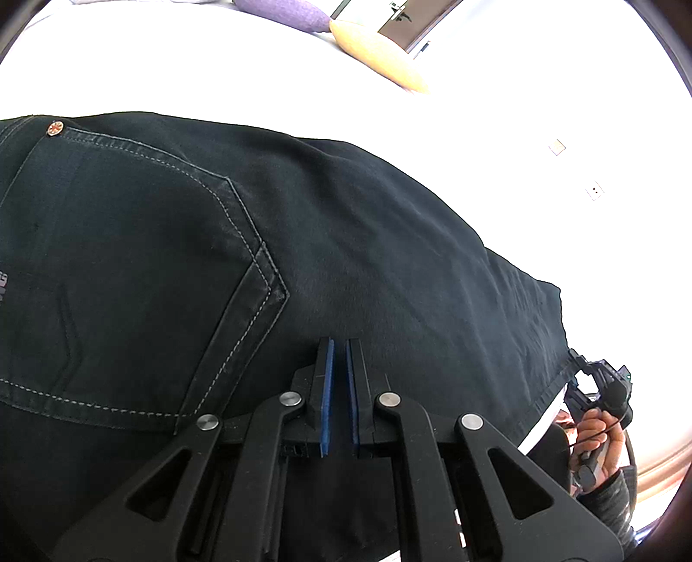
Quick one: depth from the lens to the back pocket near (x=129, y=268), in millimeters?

88 millimeters

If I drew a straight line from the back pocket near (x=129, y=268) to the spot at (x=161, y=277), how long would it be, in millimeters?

17 millimeters

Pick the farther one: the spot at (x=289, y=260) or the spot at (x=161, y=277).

the spot at (x=289, y=260)

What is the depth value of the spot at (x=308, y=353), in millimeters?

120 millimeters

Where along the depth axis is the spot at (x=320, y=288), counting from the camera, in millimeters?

137 millimeters

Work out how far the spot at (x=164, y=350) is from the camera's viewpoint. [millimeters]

87 millimeters

